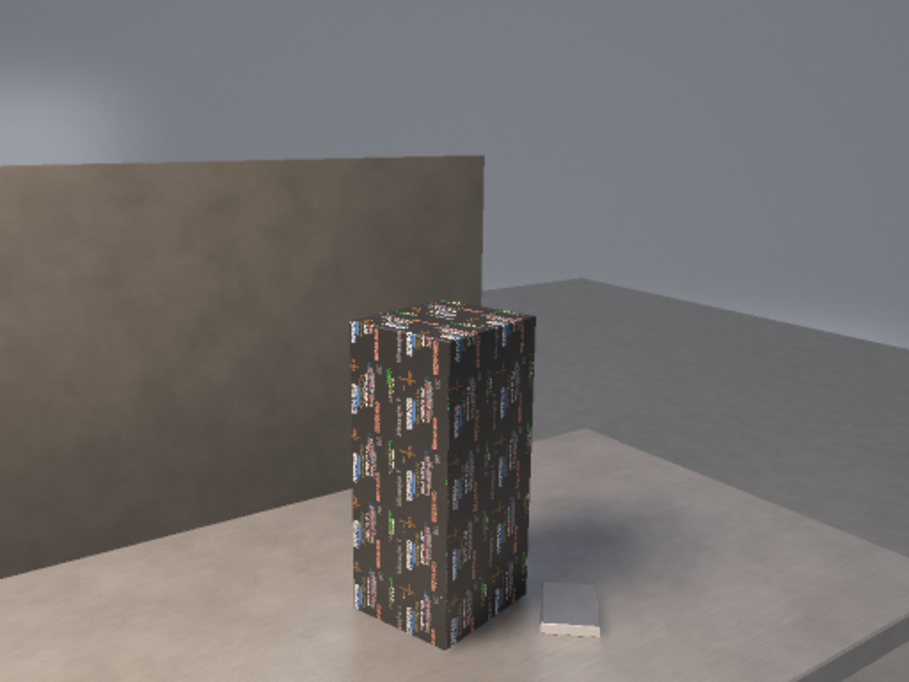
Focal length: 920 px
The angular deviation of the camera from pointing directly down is 76 deg.
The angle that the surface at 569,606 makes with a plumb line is 90 deg.
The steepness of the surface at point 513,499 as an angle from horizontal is 90 deg.
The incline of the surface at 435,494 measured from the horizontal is 90 deg.
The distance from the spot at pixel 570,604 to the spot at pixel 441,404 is 23.0cm.
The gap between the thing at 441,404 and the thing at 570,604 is 1.3cm.
